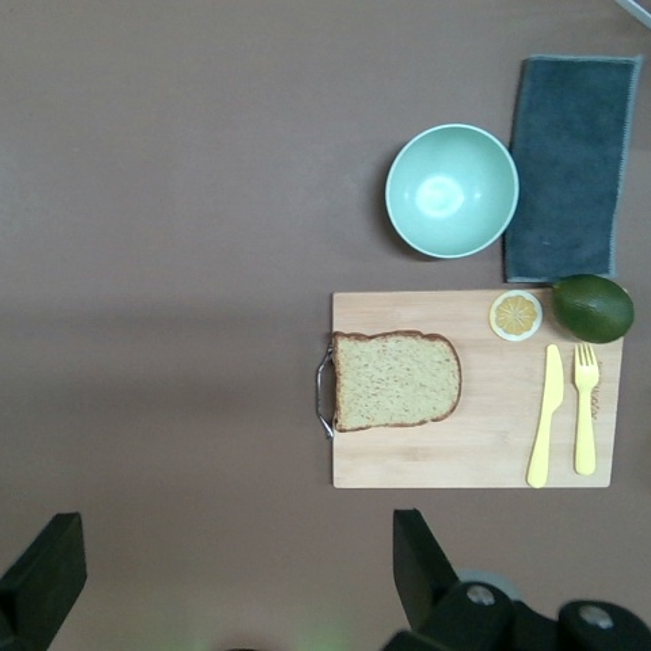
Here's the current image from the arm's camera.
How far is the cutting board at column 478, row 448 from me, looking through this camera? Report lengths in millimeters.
618
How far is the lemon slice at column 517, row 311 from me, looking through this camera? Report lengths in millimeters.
588
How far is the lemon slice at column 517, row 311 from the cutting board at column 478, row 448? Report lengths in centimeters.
16.7
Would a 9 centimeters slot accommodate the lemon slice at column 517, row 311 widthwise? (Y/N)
Y
